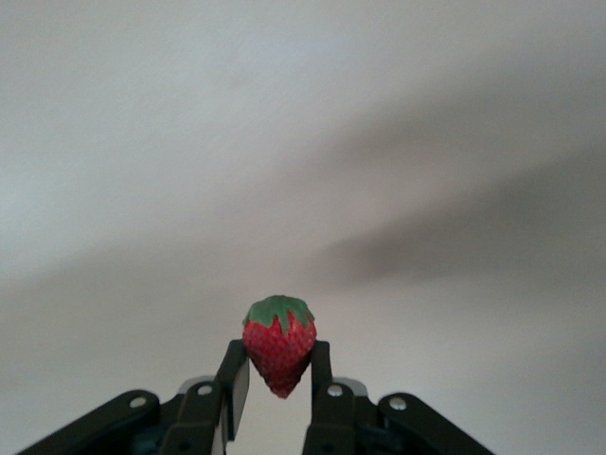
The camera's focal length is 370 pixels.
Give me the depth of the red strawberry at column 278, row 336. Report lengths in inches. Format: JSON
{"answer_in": 5.6}
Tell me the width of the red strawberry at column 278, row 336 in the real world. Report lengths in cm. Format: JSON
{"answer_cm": 2.8}
